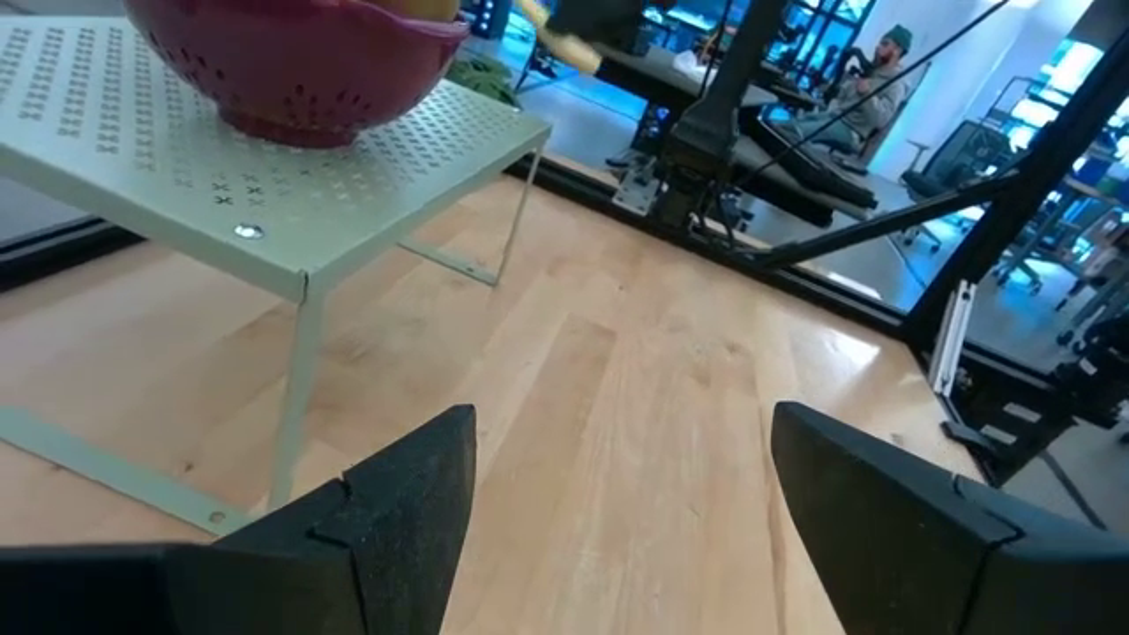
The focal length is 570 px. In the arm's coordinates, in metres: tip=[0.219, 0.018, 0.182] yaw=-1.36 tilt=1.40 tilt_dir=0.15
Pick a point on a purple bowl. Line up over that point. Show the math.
Purple bowl: at (314, 69)
Where the gripper would land: below the image
Error right in the image ≈ -0.117 m
Error up in the image ≈ 0.151 m
Image right, in the arm's axes = (cos(yaw), sin(yaw)) = (cos(-1.36), sin(-1.36)) = (0.209, -0.978)
Image up, in the arm's axes = (-sin(yaw), cos(yaw)) = (0.978, 0.209)
Move = error right · image right + error up · image up = -0.117 · (0.209, -0.978) + 0.151 · (0.978, 0.209) = (0.123, 0.146) m
Target = tip + move = (0.219, 0.018) + (0.123, 0.146) = (0.342, 0.164) m
Distance to move = √(0.123² + 0.146²) = 0.191 m
Lined up to begin with (within 0.02 m)? 0.191 ≥ 0.02, so no
